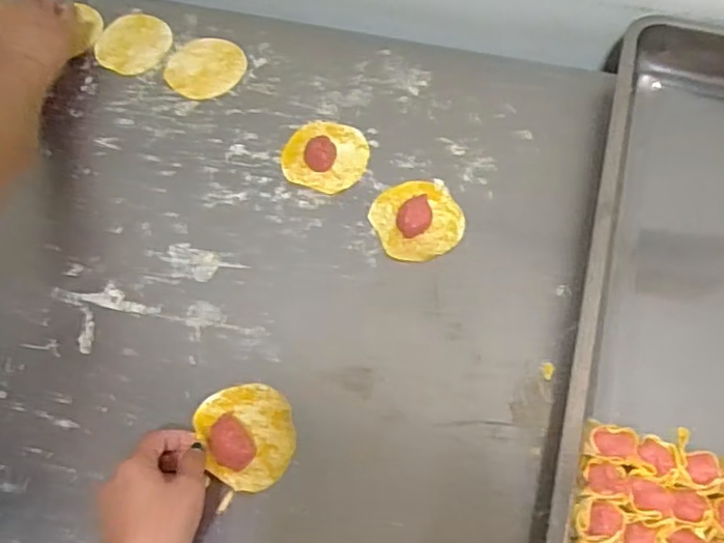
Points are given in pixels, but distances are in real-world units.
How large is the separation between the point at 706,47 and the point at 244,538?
0.630 meters

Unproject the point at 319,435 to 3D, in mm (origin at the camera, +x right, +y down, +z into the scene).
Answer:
(-34, 131, 515)

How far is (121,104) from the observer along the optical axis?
2.209 feet

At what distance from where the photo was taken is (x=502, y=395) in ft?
1.720

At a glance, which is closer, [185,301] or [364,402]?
[364,402]

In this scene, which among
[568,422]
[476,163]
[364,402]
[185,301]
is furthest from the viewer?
[476,163]

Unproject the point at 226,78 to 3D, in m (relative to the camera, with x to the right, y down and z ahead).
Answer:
(-0.144, -0.205, 0.688)

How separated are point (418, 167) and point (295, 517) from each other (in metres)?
0.338

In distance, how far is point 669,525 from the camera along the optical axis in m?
0.453

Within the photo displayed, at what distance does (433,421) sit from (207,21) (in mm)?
500

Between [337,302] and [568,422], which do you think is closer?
[568,422]

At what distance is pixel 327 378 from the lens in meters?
0.533

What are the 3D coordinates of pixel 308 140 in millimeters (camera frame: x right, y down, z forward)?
(-54, -131, 650)

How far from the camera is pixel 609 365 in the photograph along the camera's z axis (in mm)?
536

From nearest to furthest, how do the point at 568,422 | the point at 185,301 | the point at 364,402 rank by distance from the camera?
the point at 568,422 → the point at 364,402 → the point at 185,301

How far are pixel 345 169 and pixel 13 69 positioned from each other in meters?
0.323

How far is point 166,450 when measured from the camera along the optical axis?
0.478m

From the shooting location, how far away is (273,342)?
1.821 feet

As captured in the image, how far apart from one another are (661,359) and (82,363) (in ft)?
1.645

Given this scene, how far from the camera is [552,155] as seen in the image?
63.5cm

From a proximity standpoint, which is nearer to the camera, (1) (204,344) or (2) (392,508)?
(2) (392,508)

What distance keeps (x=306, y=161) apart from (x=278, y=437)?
268 millimetres

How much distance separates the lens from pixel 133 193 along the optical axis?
0.625 meters
